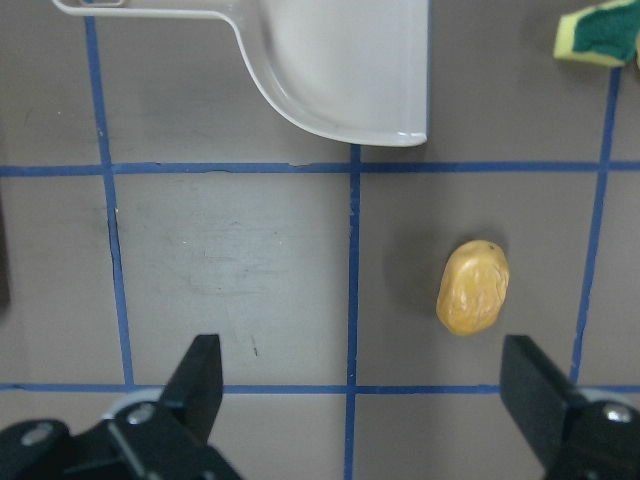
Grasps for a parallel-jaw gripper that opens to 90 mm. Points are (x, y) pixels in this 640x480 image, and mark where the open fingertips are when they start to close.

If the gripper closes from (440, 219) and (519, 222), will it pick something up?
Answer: No

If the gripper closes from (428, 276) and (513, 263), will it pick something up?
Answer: Yes

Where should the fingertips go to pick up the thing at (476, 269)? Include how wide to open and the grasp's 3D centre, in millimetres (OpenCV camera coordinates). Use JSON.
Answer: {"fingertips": [[429, 277], [506, 300]], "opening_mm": 81, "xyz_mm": [140, 49, 453]}

